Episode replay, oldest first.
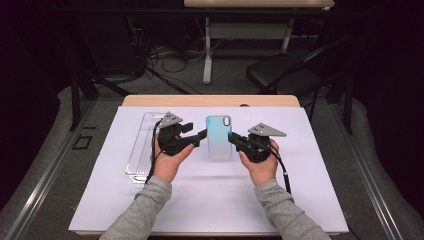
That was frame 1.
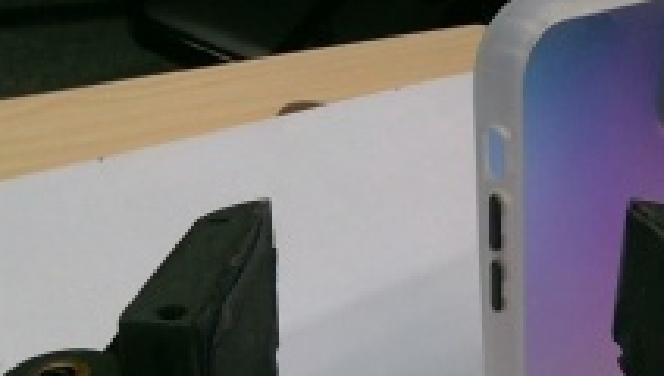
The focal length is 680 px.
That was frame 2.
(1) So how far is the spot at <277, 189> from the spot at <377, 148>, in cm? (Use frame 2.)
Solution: Roughly 7.5 centimeters.
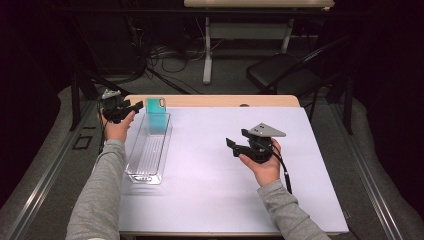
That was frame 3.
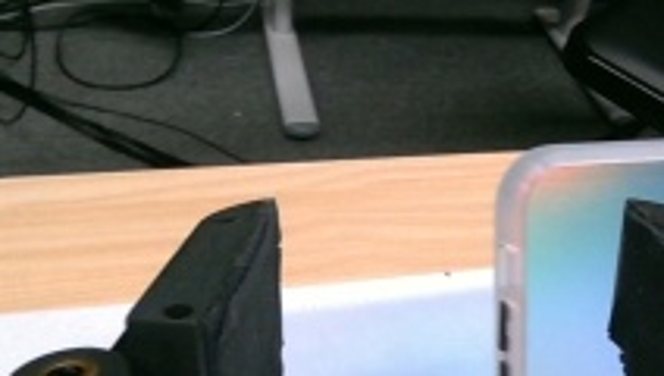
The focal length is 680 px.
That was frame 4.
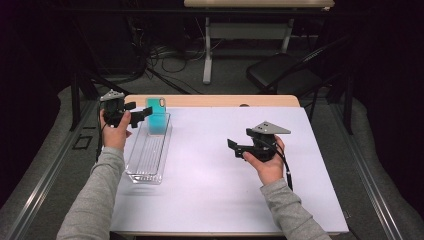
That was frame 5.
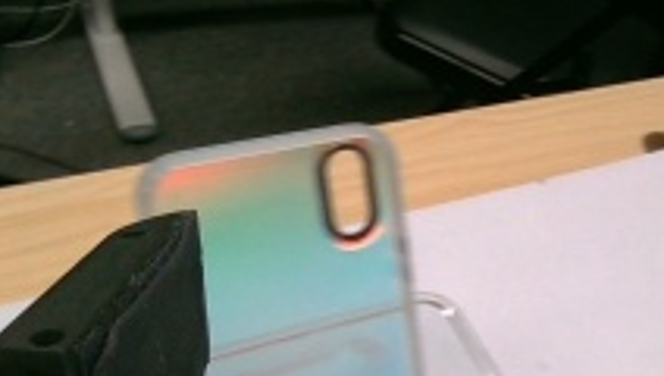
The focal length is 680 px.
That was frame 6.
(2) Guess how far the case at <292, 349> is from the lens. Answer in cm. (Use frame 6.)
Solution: 20.3 centimeters from the camera.
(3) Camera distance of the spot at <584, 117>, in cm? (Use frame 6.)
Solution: Roughly 49.0 centimeters.
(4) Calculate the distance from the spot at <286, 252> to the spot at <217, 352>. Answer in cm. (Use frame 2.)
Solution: The distance is about 26.6 centimeters.
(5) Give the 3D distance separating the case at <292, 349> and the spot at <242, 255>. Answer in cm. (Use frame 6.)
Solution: Somewhere around 3.3 centimeters.
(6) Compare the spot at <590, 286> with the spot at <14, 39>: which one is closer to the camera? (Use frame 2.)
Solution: Looks like the spot at <590, 286>.
